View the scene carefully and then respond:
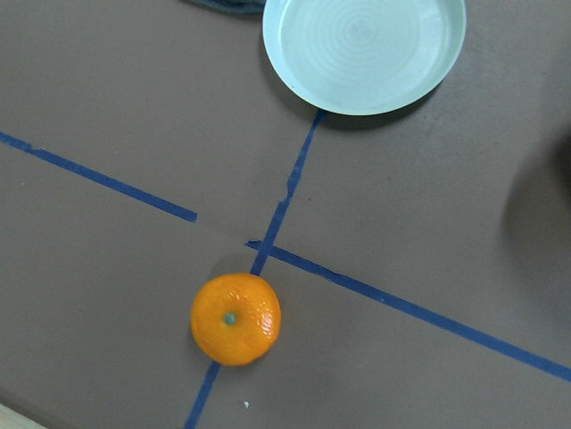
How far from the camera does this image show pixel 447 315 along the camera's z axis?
0.338m

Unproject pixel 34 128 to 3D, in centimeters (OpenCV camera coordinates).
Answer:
(-23.9, -8.0, 38.9)

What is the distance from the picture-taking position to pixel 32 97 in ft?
1.290

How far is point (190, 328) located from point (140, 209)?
0.375 ft

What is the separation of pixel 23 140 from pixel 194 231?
0.189 m

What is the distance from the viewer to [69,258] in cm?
37.1

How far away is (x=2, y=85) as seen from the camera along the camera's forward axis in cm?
39.7

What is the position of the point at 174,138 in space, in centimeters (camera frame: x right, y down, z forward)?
(-10.2, -6.8, 37.6)

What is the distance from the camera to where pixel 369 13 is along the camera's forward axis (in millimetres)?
372

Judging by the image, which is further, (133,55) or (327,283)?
(133,55)

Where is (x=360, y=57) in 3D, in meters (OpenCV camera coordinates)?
(0.066, -0.138, 0.367)

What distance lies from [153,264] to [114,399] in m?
0.117

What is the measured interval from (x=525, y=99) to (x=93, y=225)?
395mm

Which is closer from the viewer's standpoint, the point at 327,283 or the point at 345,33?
the point at 327,283

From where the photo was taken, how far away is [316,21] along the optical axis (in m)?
0.375

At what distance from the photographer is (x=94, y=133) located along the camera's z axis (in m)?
0.383

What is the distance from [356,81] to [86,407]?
0.366 m

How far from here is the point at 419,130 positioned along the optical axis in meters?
0.358

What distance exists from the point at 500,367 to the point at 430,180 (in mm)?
160

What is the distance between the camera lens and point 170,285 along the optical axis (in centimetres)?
36.0

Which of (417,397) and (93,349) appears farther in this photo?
(93,349)
